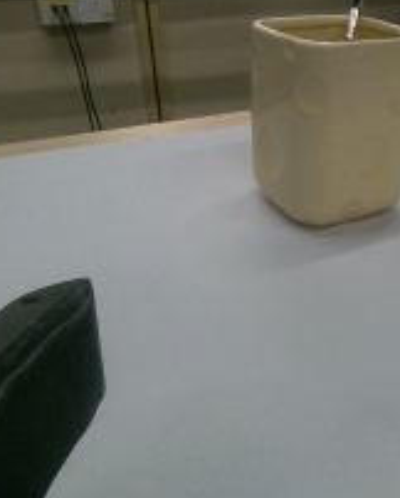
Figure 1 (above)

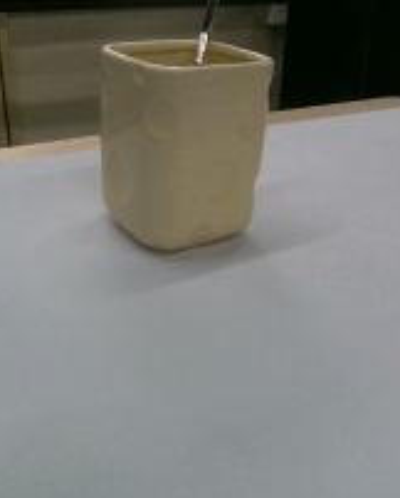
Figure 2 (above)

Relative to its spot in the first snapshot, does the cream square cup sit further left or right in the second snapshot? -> left
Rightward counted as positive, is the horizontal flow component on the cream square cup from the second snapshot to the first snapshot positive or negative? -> positive
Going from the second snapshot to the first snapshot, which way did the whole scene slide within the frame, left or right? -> right
